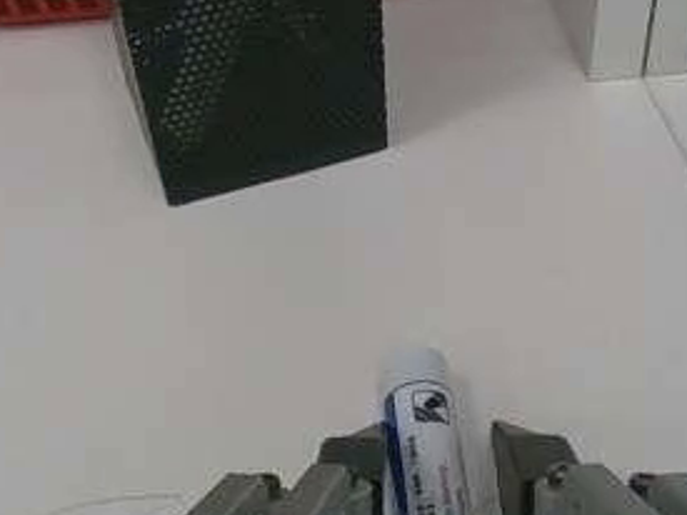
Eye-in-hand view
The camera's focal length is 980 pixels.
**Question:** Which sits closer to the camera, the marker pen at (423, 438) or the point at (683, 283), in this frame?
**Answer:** Closer: the marker pen at (423, 438)

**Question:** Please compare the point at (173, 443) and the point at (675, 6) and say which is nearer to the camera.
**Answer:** The point at (173, 443) is in front.

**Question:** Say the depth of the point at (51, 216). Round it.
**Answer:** About 12 inches from the camera.

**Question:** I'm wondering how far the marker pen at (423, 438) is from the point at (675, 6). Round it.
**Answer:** 7 inches or so.

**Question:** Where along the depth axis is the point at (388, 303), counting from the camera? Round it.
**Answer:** Depth: 10 inches.

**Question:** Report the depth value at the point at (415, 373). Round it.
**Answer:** Close to 9 inches.

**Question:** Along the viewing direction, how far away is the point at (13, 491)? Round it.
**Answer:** It's 9 inches away.

